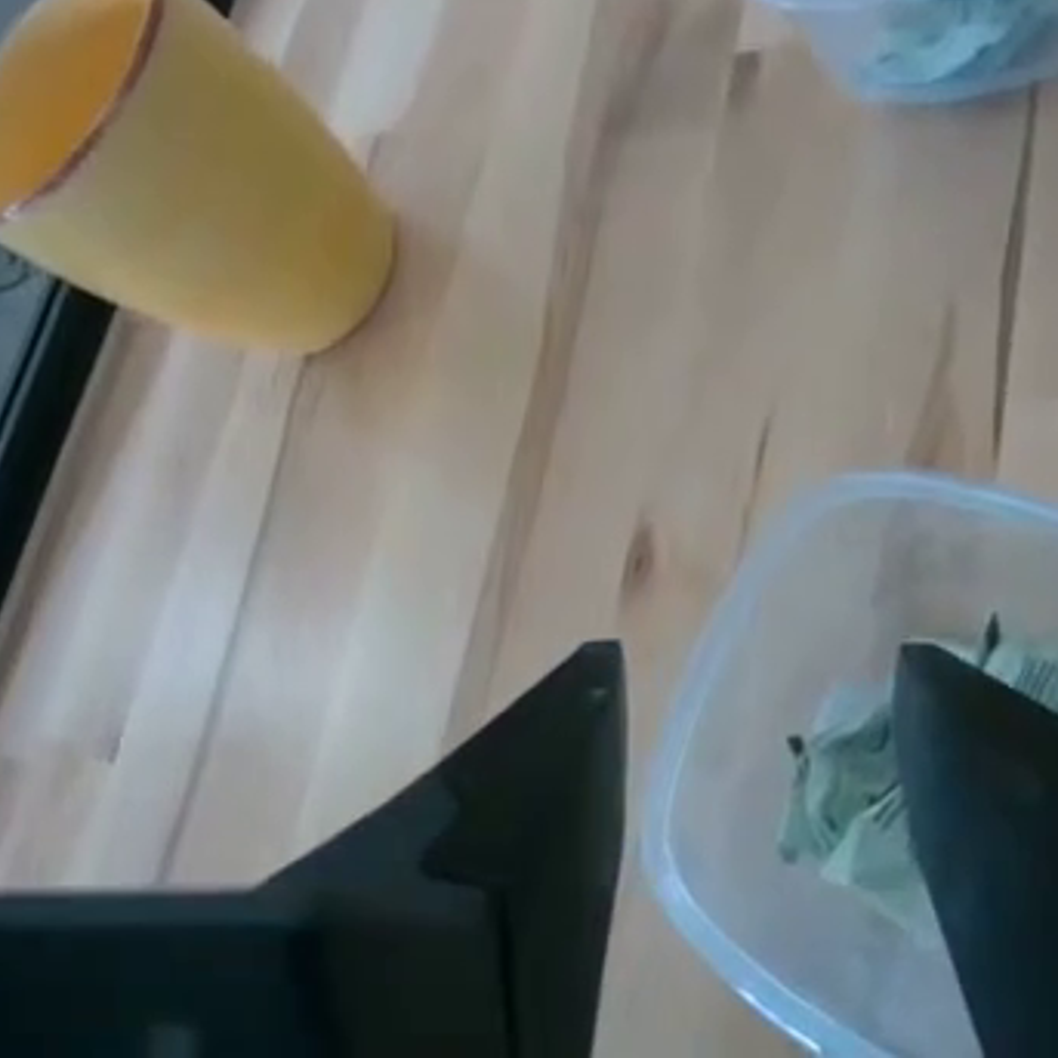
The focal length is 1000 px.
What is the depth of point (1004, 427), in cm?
21.6
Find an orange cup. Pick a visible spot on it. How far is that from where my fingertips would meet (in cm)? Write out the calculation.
Where the fingertips would meet: pixel (764, 687), depth ≈ 11.0 cm
Orange cup: pixel (146, 165), depth ≈ 24.8 cm
Ahead = object depth − fingertip depth = 24.8 − 11.0 = 13.8 cm
Right of the fingertips ≈ -14.2 cm
Down from the fingertips ≈ -10.6 cm
Distance = √(ahead² + right² + down²) = √(13.8² + (-14.2)² + (-10.6)²) = 22.5 cm
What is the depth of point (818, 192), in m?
0.260
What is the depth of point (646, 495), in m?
0.254
